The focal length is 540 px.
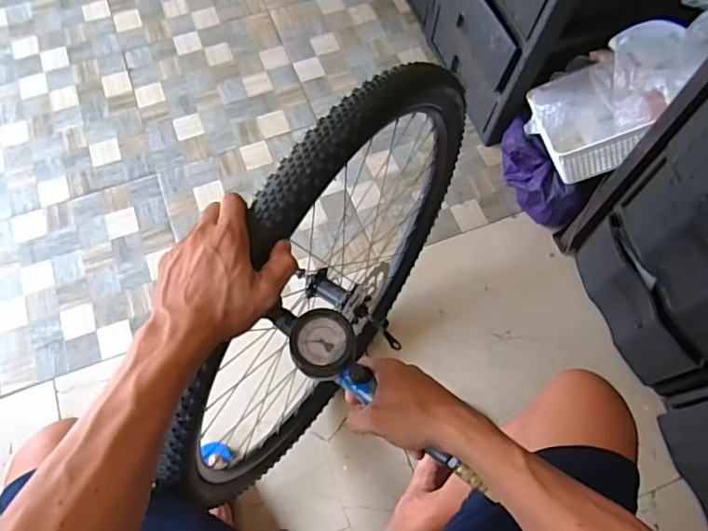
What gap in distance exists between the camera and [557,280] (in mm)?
1147

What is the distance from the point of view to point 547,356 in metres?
1.10

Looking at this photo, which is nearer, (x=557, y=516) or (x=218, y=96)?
(x=557, y=516)

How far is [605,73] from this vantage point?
3.398 ft

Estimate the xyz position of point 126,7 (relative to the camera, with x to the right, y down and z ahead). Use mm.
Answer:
(-622, -703, 1468)

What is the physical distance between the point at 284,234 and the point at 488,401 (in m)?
0.74

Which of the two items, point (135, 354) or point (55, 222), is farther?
point (55, 222)

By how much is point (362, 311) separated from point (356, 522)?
0.45m

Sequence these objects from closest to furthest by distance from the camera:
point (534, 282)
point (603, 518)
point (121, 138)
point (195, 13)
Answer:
point (603, 518)
point (534, 282)
point (121, 138)
point (195, 13)

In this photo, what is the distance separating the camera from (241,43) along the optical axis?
4.645 ft

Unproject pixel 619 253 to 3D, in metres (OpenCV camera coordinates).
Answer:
(0.478, -0.021, 0.967)

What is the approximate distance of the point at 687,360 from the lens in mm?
906

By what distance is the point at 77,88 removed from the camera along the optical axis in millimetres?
1365

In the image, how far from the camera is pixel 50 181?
4.115 ft

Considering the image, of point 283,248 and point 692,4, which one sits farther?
point 692,4

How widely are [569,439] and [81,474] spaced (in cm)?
47.4

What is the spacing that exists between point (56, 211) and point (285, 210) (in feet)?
3.24

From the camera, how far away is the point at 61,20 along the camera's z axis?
144.9 centimetres

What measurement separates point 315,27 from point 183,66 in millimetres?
365

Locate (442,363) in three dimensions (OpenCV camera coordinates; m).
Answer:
(0.179, 0.197, 1.081)

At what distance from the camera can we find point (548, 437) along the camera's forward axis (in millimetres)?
585

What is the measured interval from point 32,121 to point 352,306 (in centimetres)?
106.1

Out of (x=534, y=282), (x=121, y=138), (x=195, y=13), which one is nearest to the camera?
(x=534, y=282)
